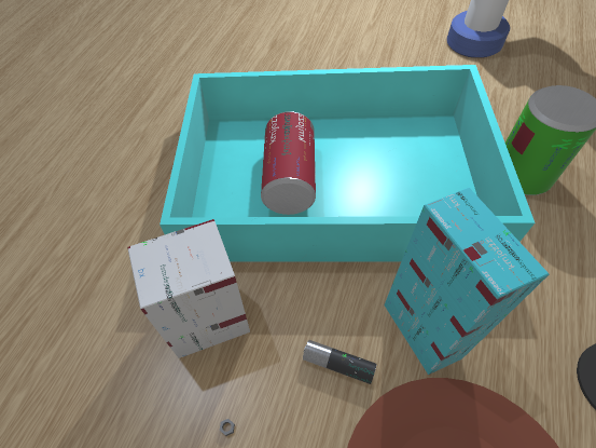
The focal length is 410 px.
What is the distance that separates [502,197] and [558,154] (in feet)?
0.26

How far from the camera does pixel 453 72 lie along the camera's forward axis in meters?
0.58

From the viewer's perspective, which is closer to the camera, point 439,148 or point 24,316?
point 24,316

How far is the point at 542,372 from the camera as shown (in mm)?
412

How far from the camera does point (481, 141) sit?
53.5cm

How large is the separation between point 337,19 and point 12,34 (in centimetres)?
63.1

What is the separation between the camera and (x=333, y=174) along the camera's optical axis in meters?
0.57

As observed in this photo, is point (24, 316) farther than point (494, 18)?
No

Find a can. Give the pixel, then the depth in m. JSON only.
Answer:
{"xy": [289, 164], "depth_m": 0.486}

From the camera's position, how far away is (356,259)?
0.48m

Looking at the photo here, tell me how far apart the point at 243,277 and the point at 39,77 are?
0.56m

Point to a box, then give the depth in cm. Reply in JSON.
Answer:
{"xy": [189, 288], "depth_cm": 32.8}

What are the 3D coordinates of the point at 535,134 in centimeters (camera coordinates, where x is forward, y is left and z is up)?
(48.1, -25.8, 9.6)

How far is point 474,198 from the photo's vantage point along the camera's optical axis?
1.041ft

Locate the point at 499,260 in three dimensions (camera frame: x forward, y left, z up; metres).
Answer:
(0.285, -0.134, -0.025)

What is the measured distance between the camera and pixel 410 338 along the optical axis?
0.42m

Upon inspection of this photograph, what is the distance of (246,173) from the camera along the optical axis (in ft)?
1.87

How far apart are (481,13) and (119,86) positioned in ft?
1.93
